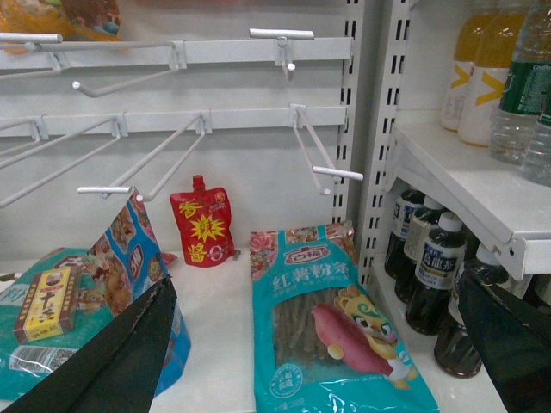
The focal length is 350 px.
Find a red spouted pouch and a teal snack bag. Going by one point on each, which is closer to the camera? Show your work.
Red spouted pouch: at (201, 210), depth: about 59.3 cm
Teal snack bag: at (330, 353), depth: about 41.5 cm
Depths: 41.5 < 59.3
Closer: teal snack bag
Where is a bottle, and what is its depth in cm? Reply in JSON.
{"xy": [442, 253], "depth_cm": 48.2}
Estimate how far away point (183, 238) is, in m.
0.614
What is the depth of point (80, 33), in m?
0.436
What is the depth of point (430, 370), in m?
0.501
